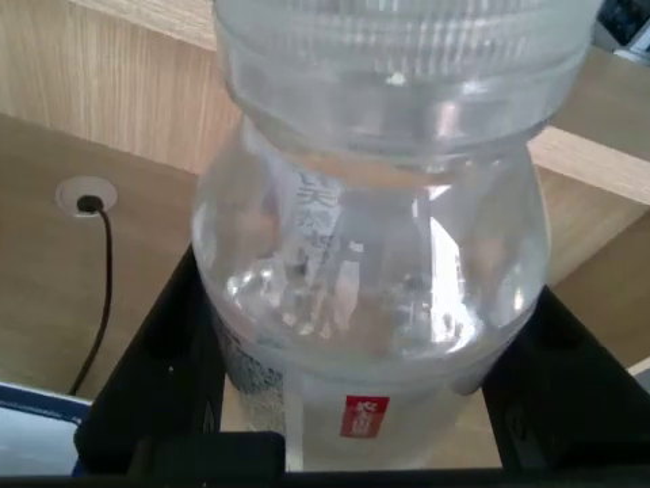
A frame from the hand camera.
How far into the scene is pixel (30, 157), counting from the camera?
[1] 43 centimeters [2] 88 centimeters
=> [1]
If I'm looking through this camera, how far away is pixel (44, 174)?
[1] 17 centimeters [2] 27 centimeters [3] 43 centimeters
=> [3]
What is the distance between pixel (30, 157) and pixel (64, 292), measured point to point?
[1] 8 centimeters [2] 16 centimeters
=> [2]
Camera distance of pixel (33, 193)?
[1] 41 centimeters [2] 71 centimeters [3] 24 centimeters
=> [1]
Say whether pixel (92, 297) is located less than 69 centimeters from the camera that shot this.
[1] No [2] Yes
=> [2]
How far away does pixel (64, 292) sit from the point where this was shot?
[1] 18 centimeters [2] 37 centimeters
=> [2]
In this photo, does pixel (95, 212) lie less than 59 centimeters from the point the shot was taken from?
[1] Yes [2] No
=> [1]
